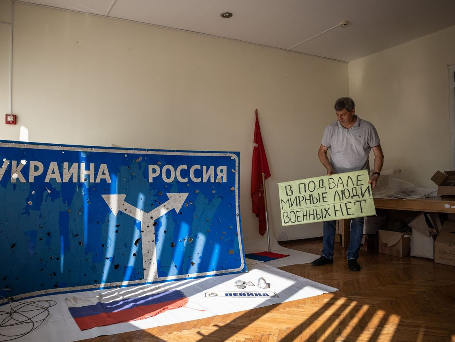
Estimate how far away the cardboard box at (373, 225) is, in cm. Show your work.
Opposite edges: (363, 223), (384, 223)
Physical size ≈ 24.4 cm
Size in pixels = 384 - 363 = 21 px
Focal length ≈ 370 px
Depth = focal length · physical size / size in pixels = 370 · 24.4 / 21 = 429.9 cm
